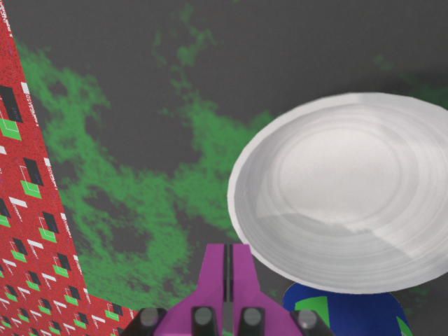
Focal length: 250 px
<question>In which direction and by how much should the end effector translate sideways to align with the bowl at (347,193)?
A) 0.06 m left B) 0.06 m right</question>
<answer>B</answer>
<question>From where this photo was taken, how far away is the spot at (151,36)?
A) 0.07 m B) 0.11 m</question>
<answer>B</answer>
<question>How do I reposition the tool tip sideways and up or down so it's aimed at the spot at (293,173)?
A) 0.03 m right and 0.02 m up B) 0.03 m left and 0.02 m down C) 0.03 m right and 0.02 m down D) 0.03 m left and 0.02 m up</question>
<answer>A</answer>
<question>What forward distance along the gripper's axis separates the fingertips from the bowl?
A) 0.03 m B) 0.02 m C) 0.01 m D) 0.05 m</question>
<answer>A</answer>
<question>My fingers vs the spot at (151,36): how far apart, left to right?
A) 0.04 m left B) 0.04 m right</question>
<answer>A</answer>
